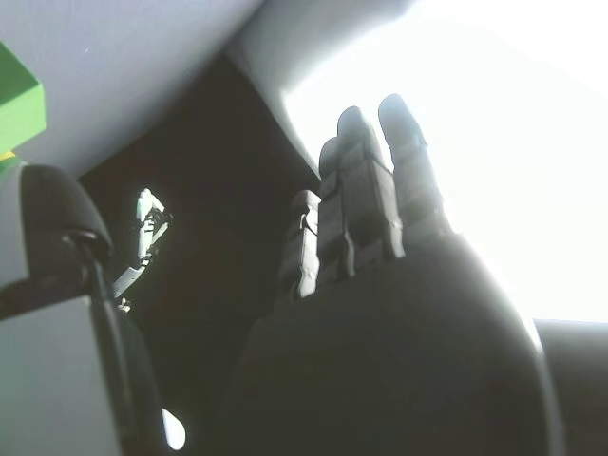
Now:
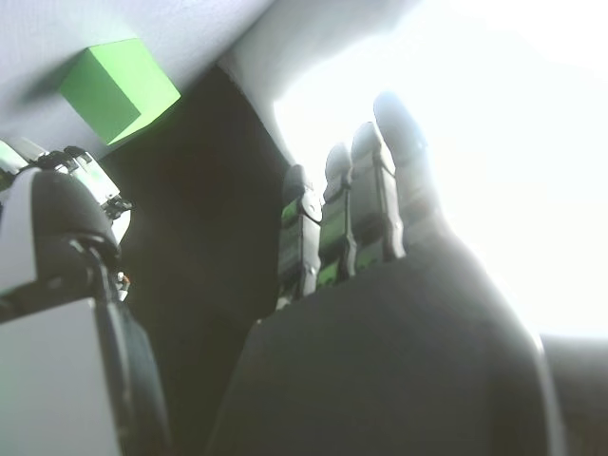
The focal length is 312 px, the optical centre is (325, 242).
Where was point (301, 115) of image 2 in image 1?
[308, 103]
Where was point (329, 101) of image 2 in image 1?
[335, 87]
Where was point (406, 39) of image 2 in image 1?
[412, 18]
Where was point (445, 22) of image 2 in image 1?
out of view
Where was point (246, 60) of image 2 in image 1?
[251, 48]
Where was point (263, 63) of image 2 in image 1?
[268, 50]
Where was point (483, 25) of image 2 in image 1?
out of view
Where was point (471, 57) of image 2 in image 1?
[482, 34]
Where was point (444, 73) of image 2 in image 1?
[453, 52]
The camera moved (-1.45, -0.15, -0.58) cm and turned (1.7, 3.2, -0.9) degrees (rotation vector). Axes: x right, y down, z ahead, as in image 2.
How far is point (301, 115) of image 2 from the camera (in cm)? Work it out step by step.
In image 1: (308, 103)
Lens distortion: small
Corrected for the turn = (308, 103) rotated by (-1.7, -3.2, 0.9) degrees = (293, 113)
Shift in x = 293 - 301 = -8 px, too small to triangulate
Depth by eye ≈ 59.0 cm
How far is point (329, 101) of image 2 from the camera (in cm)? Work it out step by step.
In image 1: (335, 87)
Lens distortion: small
Corrected for the turn = (335, 87) rotated by (-1.7, -3.2, 0.9) degrees = (320, 98)
Shift in x = 320 - 329 = -9 px, too small to triangulate
Depth by eye ≈ 53.7 cm
